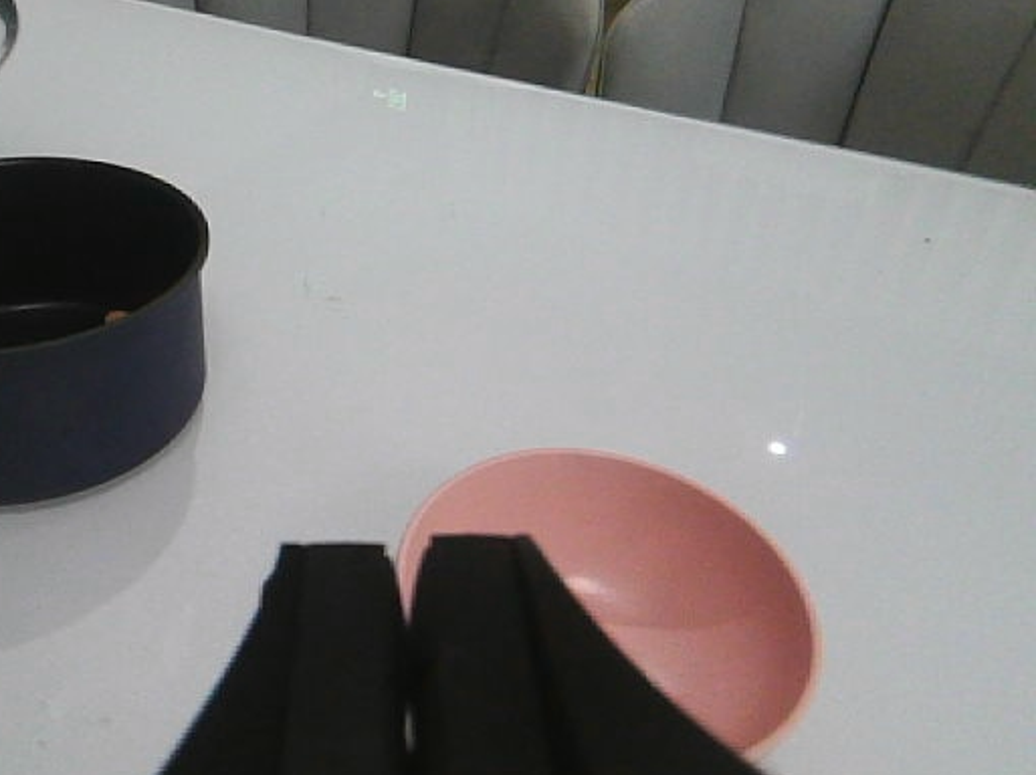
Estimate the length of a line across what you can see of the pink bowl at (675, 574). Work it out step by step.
Real size ~ 13.3 cm
Edge pixels: (434, 492), (817, 662)
Apparent size = sqrt((817 - 434)**2 + (662 - 492)**2) = 419 px
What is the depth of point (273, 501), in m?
0.43
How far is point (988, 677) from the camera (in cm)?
37.7
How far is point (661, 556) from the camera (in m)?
0.37
